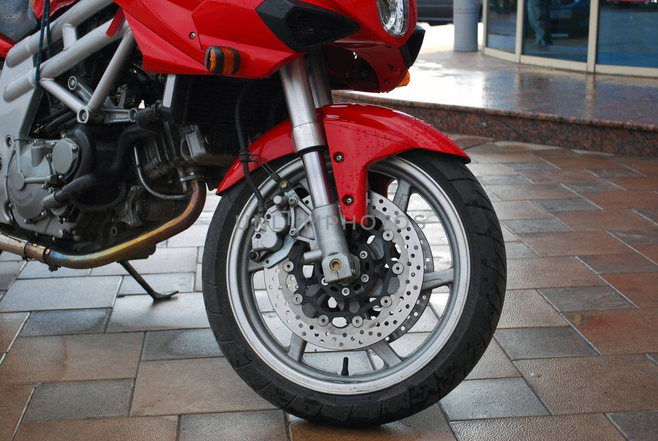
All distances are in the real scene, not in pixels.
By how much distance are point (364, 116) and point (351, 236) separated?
33 centimetres

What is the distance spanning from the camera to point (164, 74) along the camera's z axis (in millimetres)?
2260

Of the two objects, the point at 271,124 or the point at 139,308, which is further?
the point at 139,308

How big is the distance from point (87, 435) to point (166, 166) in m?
0.85

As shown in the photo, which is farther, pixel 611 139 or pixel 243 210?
pixel 611 139

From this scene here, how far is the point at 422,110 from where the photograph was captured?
6.64 meters

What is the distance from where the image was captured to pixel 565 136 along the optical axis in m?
5.95

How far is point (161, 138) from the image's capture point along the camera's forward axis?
7.99 ft

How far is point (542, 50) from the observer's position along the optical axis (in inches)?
347

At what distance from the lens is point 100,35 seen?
2.39 m

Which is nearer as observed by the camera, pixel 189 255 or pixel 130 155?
pixel 130 155

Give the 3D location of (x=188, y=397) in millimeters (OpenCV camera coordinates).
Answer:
(-443, 556, 2426)

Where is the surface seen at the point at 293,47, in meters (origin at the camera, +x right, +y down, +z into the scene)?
(-0.09, -0.43, 1.93)

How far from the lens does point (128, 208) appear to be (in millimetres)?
2611

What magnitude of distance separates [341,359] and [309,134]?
0.94 m

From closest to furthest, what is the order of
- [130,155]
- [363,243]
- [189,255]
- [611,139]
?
[363,243]
[130,155]
[189,255]
[611,139]

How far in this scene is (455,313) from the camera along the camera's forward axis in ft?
6.75

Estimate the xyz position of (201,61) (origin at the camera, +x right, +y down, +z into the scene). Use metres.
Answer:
(-0.34, -0.43, 2.06)

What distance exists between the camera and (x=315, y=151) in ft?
6.80

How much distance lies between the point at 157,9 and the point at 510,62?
777 cm

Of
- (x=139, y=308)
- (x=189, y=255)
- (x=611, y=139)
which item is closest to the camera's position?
(x=139, y=308)

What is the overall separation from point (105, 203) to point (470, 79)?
5910mm

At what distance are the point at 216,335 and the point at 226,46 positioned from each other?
83 centimetres
